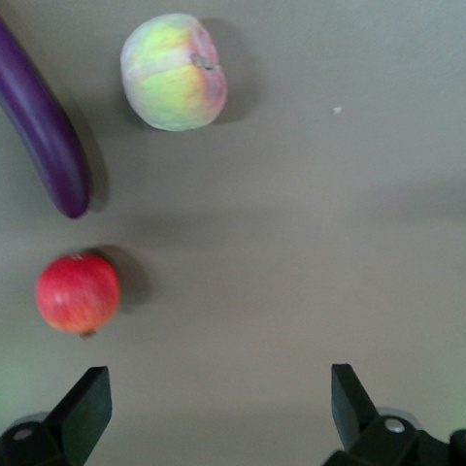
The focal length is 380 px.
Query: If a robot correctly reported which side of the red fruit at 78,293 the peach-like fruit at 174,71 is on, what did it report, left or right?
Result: right
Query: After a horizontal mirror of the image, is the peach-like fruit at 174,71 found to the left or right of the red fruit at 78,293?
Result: left
